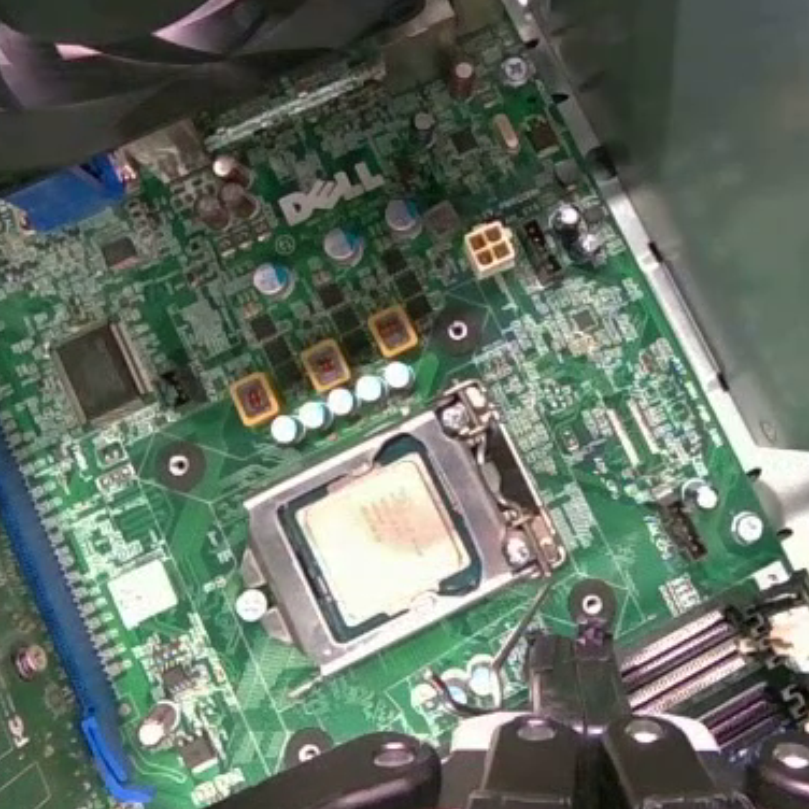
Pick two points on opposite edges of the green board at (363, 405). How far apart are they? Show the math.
Actual size ≈ 15.8 cm
Edges: (60, 556), (639, 270)
Size in the image = √((639 - 60)² + (556 - 270)²) = 646 px
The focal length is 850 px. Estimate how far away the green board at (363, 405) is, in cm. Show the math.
Distance = focal length · actual size / size in the image = 850 · 15.8 / 646 = 20.8 cm
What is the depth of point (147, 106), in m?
0.165
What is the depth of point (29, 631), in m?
0.180
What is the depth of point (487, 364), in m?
0.216
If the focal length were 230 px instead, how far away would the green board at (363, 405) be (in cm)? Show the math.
Distance = focal length · actual size / size in the image = 230 · 15.8 / 646 = 5.6 cm
